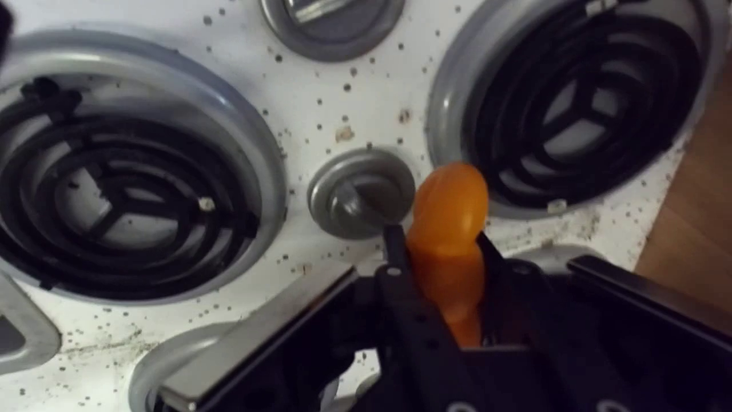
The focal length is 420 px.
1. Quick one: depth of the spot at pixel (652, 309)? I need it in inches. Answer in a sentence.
In this image, the depth of the spot at pixel (652, 309) is roughly 4.2 inches.
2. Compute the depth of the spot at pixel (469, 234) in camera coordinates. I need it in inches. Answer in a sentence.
The z-distance from the camera to the spot at pixel (469, 234) is 5.4 inches.
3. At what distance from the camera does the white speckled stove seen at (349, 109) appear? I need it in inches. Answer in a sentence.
The white speckled stove seen at (349, 109) lies at roughly 6.9 inches from the camera.
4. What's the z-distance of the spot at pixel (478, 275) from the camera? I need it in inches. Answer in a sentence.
The estimated depth of the spot at pixel (478, 275) from the camera is 5.3 inches.
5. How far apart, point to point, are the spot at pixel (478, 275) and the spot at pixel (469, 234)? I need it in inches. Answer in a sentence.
A string stretched from the spot at pixel (478, 275) to the spot at pixel (469, 234) would measure 0.5 inches.
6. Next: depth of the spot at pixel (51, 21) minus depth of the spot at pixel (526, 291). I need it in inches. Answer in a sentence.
Compared with the spot at pixel (526, 291), the spot at pixel (51, 21) is farther from the lens by 1.1 inches.
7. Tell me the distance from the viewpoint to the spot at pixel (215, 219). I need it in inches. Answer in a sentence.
From the viewpoint of this photo, the spot at pixel (215, 219) is 7.1 inches away.
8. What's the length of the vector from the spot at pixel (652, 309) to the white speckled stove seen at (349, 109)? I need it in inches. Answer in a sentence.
The direct distance between the spot at pixel (652, 309) and the white speckled stove seen at (349, 109) works out to 4.9 inches.
